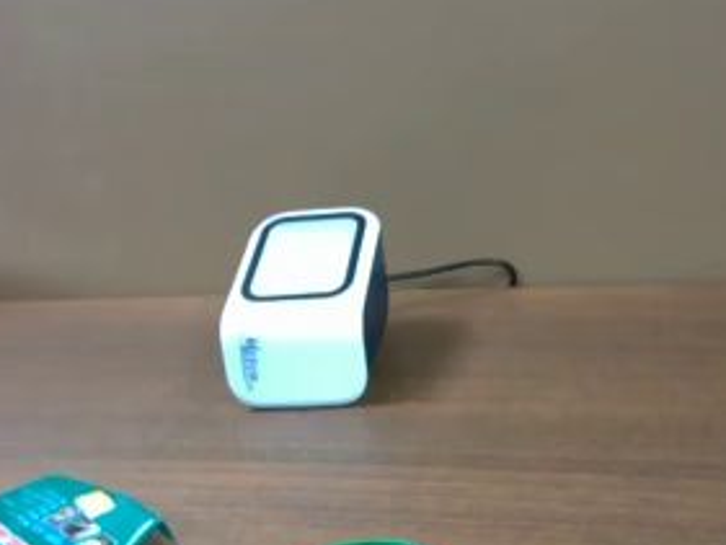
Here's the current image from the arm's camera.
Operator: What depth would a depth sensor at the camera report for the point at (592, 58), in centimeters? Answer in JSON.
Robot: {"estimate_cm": 55.0}
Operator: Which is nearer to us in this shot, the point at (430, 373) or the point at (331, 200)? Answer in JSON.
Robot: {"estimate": "point at (430, 373)"}
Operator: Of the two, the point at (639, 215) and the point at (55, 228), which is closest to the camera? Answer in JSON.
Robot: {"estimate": "point at (639, 215)"}
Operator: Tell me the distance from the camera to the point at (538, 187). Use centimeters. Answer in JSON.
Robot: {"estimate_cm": 59.9}
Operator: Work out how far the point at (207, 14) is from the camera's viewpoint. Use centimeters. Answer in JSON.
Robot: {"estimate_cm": 62.3}
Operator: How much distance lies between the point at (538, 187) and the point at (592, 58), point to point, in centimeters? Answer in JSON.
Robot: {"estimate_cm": 9.8}
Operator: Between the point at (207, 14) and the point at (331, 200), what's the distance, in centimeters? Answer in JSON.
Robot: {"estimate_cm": 15.7}
